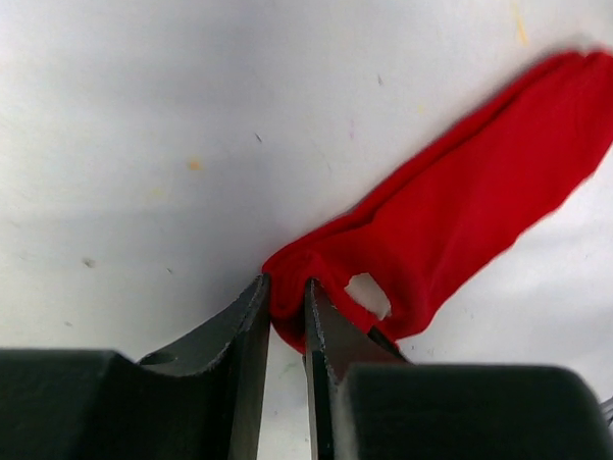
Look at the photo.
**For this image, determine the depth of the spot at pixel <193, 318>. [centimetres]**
14.9 centimetres

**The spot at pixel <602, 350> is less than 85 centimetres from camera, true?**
Yes

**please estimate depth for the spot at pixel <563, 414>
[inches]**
1.2 inches

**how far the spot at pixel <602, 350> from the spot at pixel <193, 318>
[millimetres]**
447 millimetres

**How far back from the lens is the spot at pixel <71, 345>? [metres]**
0.130 metres

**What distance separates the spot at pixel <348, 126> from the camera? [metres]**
0.144 metres

